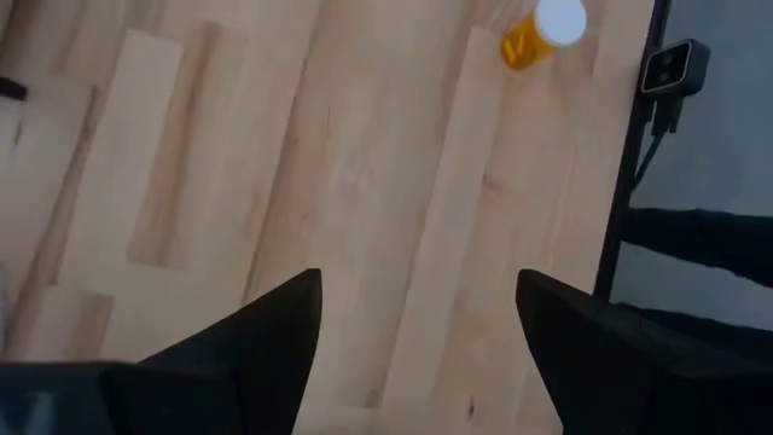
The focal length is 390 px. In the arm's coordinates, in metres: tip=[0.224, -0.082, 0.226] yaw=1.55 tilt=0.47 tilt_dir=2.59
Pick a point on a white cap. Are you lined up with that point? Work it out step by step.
White cap: at (568, 29)
Where the gripper would land: (334, 257)
Error right in the image ≈ 0.181 m
Error up in the image ≈ 0.185 m
Image right, in the arm's axes = (cos(yaw), sin(yaw)) = (cos(1.55), sin(1.55)) = (0.021, 1.000)
Image up, in the arm's axes = (-sin(yaw), cos(yaw)) = (-1.000, 0.021)
Move = error right × image right + error up × image up = 0.181 × (0.021, 1.000) + 0.185 × (-1.000, 0.021) = (-0.181, 0.185) m
Goal = tip + move = (0.224, -0.082) + (-0.181, 0.185) = (0.043, 0.103) m
Distance to move = √((-0.181)² + 0.185²) = 0.259 m
Lined up (within 0.02 m)? 0.259 ≥ 0.02, so no
